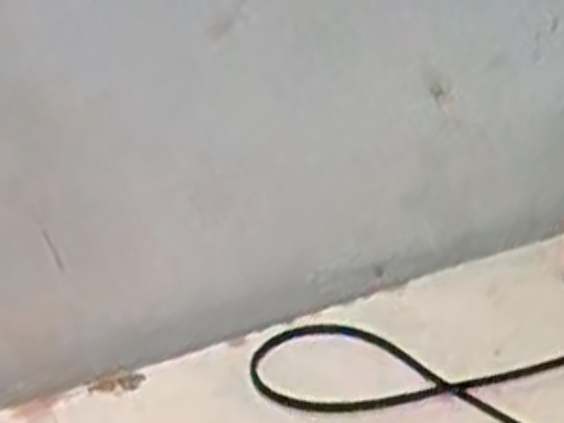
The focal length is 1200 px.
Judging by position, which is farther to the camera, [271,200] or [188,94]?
[271,200]

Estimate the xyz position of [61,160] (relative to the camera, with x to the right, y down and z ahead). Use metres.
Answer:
(-0.080, -0.018, 0.457)

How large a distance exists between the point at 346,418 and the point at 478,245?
0.13 m

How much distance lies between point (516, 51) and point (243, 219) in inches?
5.51

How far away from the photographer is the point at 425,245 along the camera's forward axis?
55.2cm

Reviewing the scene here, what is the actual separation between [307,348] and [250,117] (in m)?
0.10

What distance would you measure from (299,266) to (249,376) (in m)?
0.06

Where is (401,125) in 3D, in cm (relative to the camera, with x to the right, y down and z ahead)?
(5.2, -3.7, 52.2)

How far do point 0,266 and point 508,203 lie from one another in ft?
0.75

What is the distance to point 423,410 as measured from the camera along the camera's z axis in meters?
0.48

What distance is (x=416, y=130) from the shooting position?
525mm

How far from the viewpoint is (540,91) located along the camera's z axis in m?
0.54

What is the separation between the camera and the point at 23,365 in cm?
51.4

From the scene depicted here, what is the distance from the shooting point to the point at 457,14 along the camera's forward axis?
1.662 feet

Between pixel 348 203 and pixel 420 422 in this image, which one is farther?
pixel 348 203

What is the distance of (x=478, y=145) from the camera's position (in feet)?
1.78

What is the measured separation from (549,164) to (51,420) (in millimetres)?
252

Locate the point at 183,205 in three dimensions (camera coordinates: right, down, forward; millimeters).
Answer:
(-40, -2, 498)

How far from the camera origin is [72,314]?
0.51 meters

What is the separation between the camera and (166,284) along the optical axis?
1.694 ft
